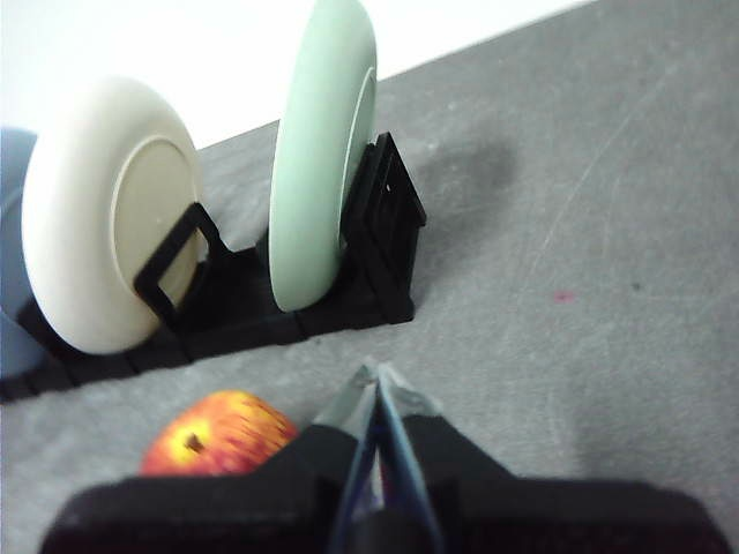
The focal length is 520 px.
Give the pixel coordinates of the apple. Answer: (221, 433)
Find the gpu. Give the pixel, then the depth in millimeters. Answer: I'd need a view that shows the gpu, and this one doesn't.
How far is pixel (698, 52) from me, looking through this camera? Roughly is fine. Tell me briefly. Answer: It's roughly 437 mm from the lens.
